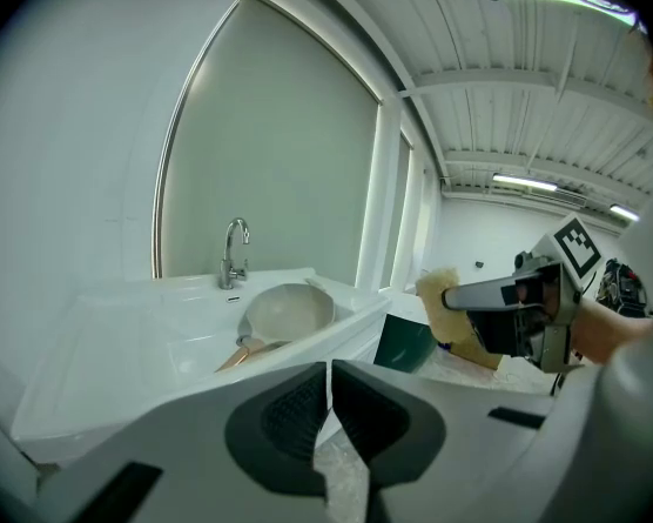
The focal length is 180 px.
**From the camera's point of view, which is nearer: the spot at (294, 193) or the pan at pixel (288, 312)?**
the pan at pixel (288, 312)

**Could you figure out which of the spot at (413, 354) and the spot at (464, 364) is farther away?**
the spot at (464, 364)

